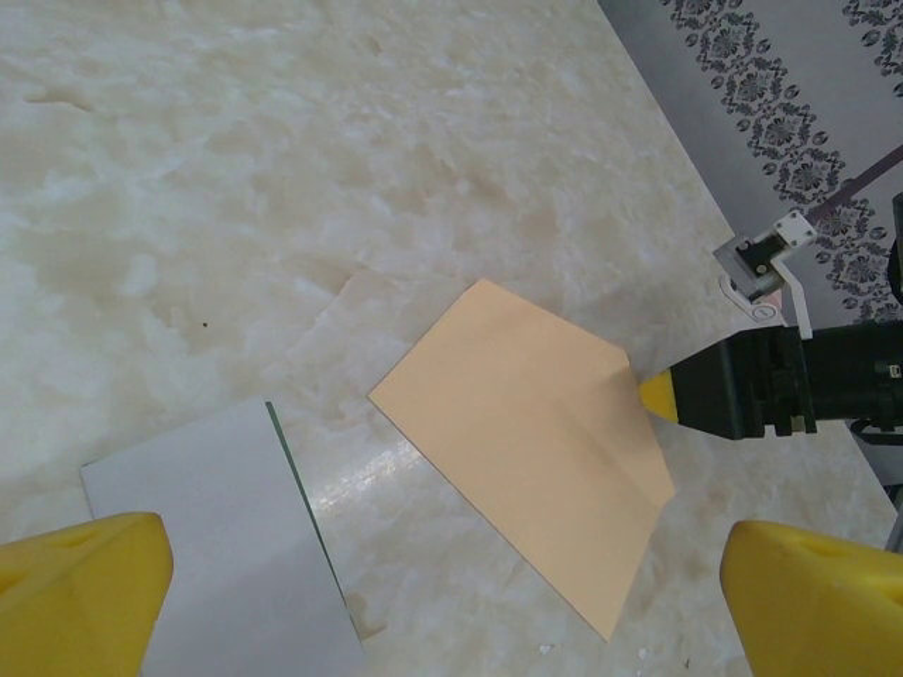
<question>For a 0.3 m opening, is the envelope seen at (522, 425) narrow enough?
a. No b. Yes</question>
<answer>b</answer>
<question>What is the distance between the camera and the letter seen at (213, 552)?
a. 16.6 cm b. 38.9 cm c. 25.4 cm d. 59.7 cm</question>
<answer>c</answer>
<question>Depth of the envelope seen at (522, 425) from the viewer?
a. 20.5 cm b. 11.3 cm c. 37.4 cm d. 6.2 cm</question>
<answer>c</answer>
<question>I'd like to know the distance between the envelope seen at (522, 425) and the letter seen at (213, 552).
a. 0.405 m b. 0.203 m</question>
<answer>b</answer>
